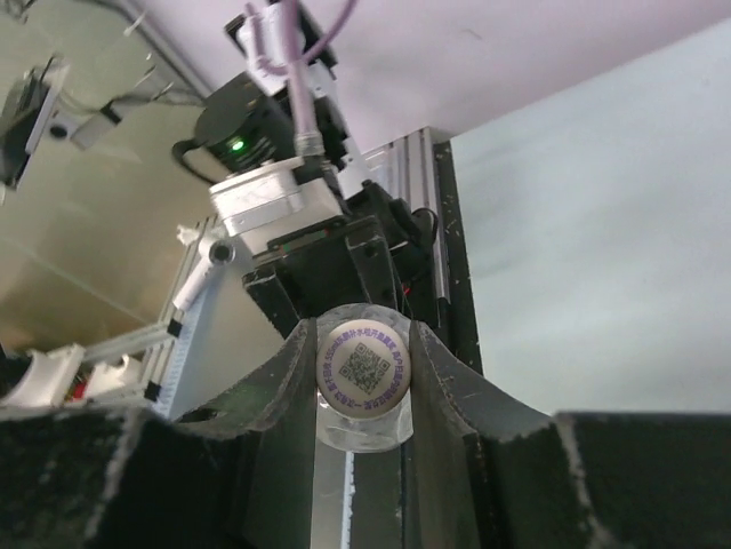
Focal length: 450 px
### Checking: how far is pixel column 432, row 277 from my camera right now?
0.577m

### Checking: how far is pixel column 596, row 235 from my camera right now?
0.501m

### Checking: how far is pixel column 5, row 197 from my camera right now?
0.568m

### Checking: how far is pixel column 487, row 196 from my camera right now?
0.623m

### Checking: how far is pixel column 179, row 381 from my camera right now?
0.733m

